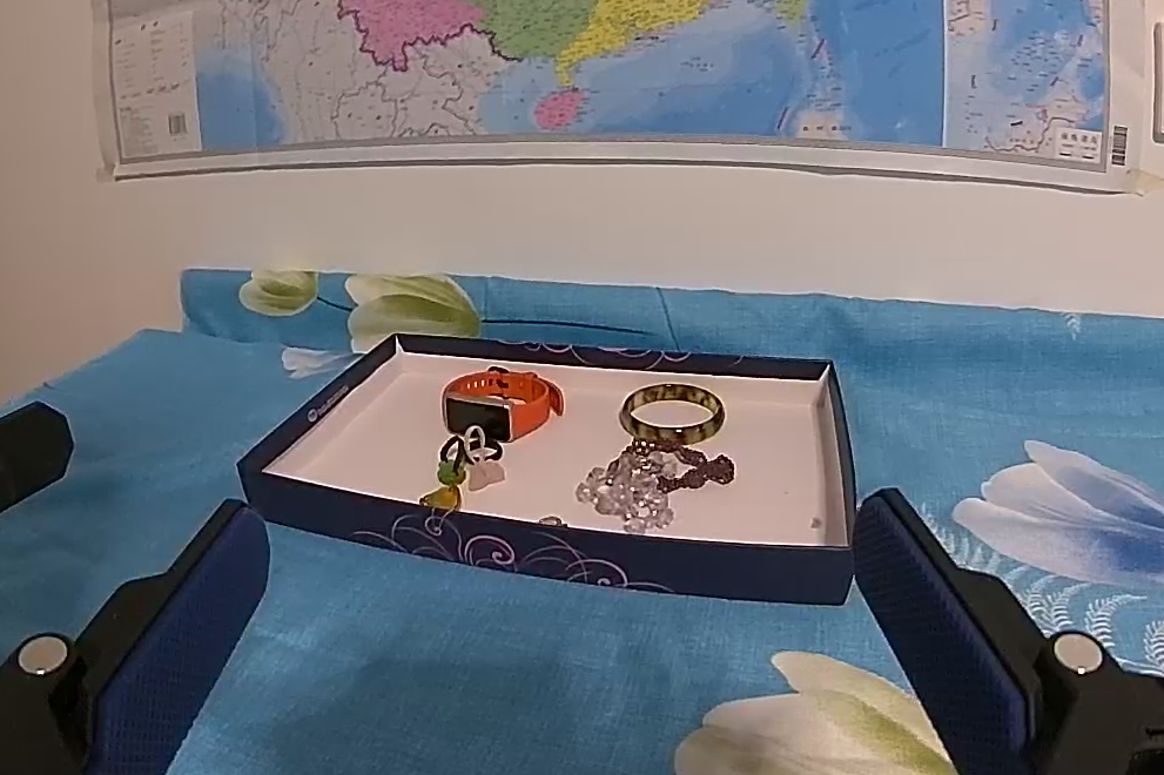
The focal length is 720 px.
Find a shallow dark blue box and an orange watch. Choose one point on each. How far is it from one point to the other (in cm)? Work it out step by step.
Shallow dark blue box: at (796, 506), depth ≈ 33.5 cm
Orange watch: at (509, 405), depth ≈ 40.2 cm
Gap across the image ≈ 15.3 cm
Depth gap = 40.2 - 33.5 = 6.7 cm
Total distance = sqrt(gap across the image^2 + depth gap^2) = sqrt(15.3^2 + 6.7^2) = 16.7 cm
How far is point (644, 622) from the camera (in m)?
0.270
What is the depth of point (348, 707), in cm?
22.8
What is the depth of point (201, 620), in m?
0.082
